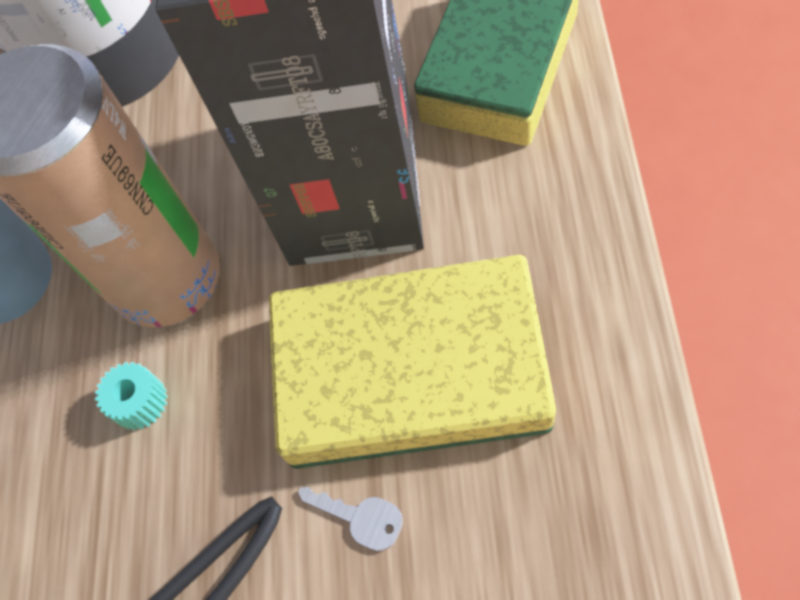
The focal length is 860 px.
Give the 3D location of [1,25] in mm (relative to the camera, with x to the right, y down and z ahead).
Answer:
(-182, -126, 395)

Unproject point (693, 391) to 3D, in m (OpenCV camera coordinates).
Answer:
(0.368, 0.115, 1.080)

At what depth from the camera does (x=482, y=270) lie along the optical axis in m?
0.358

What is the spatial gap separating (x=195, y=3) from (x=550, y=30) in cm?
20.3

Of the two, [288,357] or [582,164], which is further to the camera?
[582,164]

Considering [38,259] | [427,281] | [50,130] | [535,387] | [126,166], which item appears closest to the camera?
[50,130]

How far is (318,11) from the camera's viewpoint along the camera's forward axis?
255mm

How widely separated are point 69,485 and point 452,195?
212 millimetres

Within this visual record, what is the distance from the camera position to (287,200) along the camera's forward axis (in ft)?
1.137

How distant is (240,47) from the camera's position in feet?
0.872

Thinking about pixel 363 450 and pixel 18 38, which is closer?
pixel 363 450

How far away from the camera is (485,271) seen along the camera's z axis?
1.172 ft

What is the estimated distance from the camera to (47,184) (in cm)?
28.2

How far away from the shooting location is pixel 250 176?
329mm

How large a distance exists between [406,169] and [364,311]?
0.062 m

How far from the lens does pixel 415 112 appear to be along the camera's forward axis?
0.426 metres

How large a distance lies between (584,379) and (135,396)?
188 millimetres
